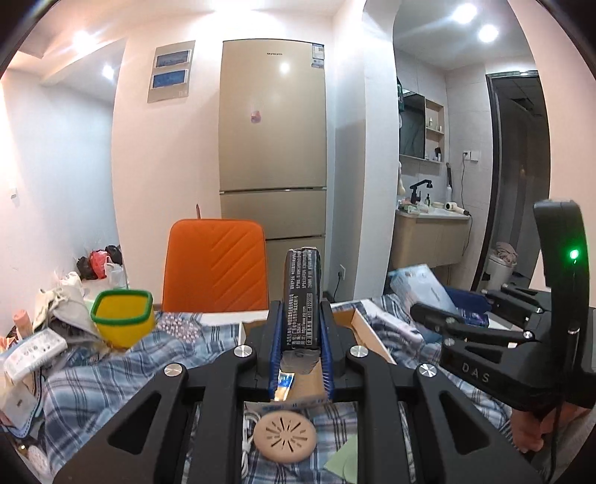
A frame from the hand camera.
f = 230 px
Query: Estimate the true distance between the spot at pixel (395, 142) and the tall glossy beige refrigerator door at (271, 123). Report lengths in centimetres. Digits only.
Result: 73.4
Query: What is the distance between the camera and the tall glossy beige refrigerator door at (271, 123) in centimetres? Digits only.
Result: 93.4
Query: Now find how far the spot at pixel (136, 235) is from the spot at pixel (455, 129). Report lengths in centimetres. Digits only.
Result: 288.8
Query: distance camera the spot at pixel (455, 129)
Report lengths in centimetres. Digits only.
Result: 155.8
